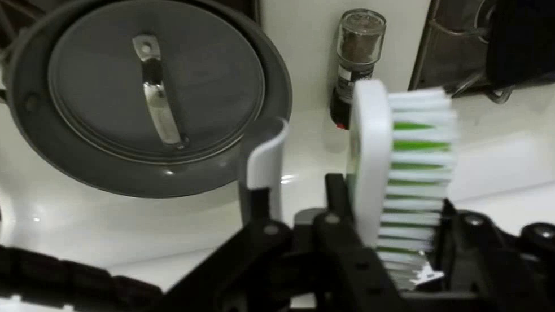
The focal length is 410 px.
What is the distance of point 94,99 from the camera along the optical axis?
35.3 cm

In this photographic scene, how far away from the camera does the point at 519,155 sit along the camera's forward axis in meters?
0.585

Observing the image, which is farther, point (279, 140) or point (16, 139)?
point (16, 139)

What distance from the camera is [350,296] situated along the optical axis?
0.086 metres

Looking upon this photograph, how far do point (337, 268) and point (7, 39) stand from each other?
1.182 ft

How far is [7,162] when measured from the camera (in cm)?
43.5

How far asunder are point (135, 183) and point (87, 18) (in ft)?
0.477

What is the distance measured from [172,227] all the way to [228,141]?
183 millimetres

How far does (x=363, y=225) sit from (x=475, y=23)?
38.2 centimetres

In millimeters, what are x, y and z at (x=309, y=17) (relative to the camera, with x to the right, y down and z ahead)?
(30, -128, 384)

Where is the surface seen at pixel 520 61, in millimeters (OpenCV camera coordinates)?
(273, -107, 452)

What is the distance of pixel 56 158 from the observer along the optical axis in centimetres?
34.2

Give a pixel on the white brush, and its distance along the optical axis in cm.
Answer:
(374, 162), 12.9 cm

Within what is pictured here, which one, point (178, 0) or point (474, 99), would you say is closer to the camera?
point (178, 0)

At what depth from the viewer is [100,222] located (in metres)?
0.498

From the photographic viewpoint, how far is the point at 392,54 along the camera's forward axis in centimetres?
43.6

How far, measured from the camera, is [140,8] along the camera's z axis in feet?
0.993

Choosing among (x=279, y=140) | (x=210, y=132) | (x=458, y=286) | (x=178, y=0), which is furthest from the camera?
(x=210, y=132)
